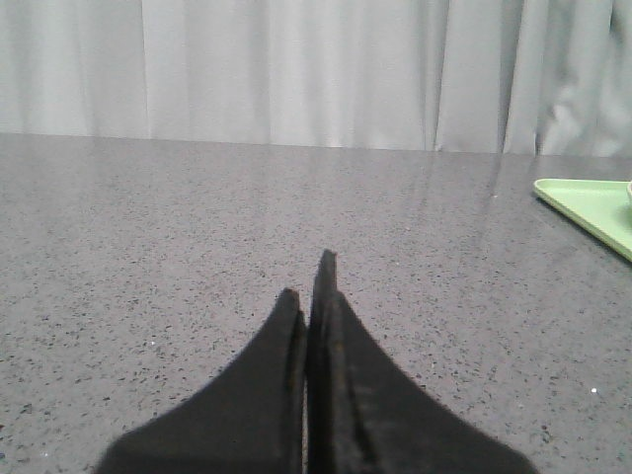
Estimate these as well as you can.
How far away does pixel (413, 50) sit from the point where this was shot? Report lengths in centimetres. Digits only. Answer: 72.3
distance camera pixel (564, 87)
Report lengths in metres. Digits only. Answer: 0.754
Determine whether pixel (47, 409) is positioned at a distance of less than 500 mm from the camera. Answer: Yep.
